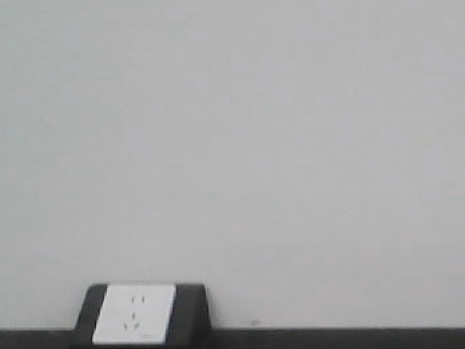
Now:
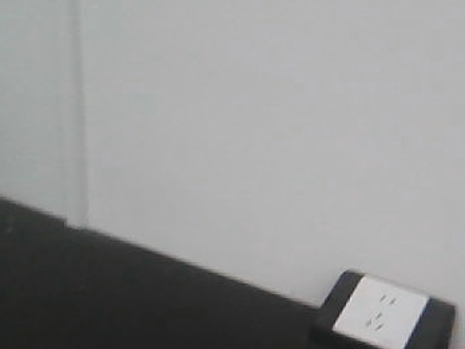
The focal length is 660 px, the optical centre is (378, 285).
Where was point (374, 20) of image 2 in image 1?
[30, 47]
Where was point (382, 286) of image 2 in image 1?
[129, 289]
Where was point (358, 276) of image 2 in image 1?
[104, 286]
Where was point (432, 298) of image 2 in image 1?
[179, 285]
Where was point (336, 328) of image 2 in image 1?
[96, 340]
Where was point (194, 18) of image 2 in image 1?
out of view
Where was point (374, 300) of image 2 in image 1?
[125, 303]
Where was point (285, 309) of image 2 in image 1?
[42, 341]
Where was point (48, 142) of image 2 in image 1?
out of view
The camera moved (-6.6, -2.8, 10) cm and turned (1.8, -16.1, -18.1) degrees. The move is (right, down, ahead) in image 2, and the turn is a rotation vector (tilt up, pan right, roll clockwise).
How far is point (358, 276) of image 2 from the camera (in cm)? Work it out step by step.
In image 1: (104, 286)
Lens distortion: small
With the camera's turn undone = (104, 286) rotated by (-1.8, 16.1, 18.1) degrees = (310, 254)
Shift in x = 310 − 358 = -48 px
Pixels from centre = 310 − 378 = -68 px
Depth = (focal length × move right − pixels from centre × move ahead) / shift = (660 × (-6.6) − (-68) × 10) / (-48) = (-4356 − (-680)) / (-48) = -3676 / (-48) = 76.6 cm
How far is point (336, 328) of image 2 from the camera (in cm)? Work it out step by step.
In image 1: (96, 340)
Lens distortion: small
With the camera's turn undone = (96, 340) rotated by (-1.8, 16.1, 18.1) degrees = (288, 300)
Shift in x = 288 − 336 = -48 px
Pixels from centre = 288 − 378 = -90 px
Depth = (focal length × move right − pixels from centre × move ahead) / shift = (660 × (-6.6) − (-90) × 10) / (-48) = (-4356 − (-900)) / (-48) = -3456 / (-48) = 72.0 cm
